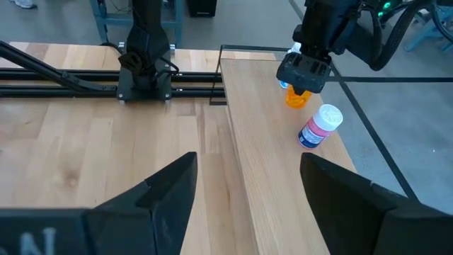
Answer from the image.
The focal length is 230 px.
**Question:** The distance from the gripper fingertips to the pink bottle @ <316, 131> is what? Use a full sentence.
**Answer:** Measured from the fingertips, the pink bottle @ <316, 131> is 27.8 centimetres away.

